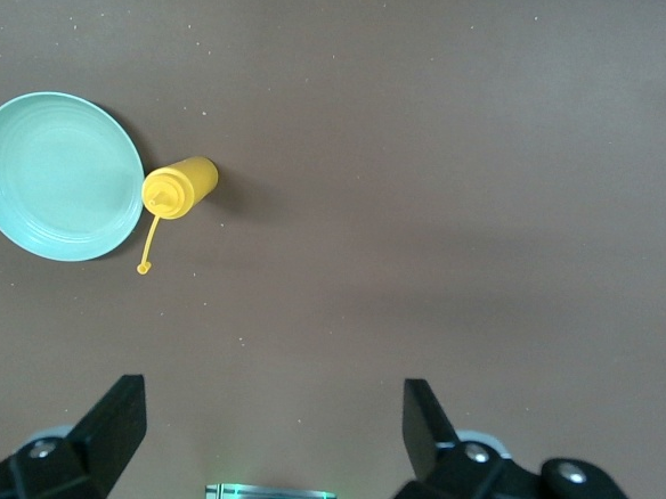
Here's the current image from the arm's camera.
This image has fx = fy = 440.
<question>How far to the left or right of where the gripper is pointing is the yellow squeeze bottle? Tell me briefly.</question>
<answer>Probably 10.2 cm to the left.</answer>
<question>I need the approach-axis distance from the fingertips to the yellow squeeze bottle. Tell me briefly.</question>
<answer>Estimated 23.3 cm.</answer>
